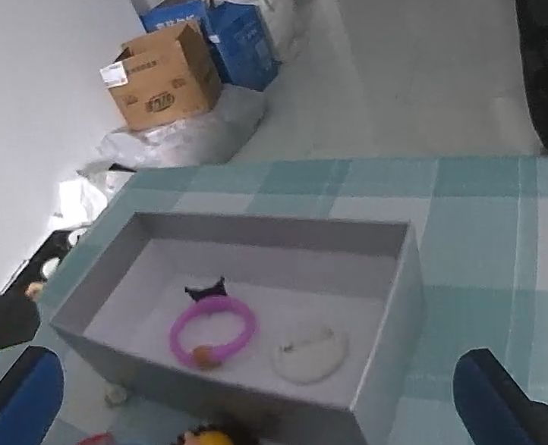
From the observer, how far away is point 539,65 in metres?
0.428

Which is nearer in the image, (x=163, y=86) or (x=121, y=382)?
(x=121, y=382)

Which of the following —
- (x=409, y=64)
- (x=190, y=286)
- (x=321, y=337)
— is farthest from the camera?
(x=409, y=64)

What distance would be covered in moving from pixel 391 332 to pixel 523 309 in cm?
9.1

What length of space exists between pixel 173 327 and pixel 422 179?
199mm

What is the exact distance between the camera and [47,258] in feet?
3.584

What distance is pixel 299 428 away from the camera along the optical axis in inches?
7.17

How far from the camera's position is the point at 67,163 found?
1195mm

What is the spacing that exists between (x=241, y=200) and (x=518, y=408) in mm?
314

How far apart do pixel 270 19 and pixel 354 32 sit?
366 millimetres

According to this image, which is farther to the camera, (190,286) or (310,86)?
(310,86)

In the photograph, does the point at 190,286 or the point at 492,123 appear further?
the point at 492,123

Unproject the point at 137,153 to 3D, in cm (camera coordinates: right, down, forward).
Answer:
(-37.3, -18.8, 123.1)

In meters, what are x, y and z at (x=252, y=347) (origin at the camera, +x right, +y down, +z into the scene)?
(-0.012, 0.071, 0.261)

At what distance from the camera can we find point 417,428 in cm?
19.6

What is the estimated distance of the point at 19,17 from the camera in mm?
1000

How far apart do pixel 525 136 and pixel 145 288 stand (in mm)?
959

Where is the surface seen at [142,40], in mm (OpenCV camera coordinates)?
(-389, -541, 1279)

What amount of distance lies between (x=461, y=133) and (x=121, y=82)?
891 millimetres

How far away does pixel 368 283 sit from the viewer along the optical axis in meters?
0.248

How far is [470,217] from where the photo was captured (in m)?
0.281

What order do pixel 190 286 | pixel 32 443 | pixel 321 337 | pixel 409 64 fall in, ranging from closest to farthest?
pixel 32 443
pixel 321 337
pixel 190 286
pixel 409 64

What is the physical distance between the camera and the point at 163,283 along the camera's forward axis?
32.1cm
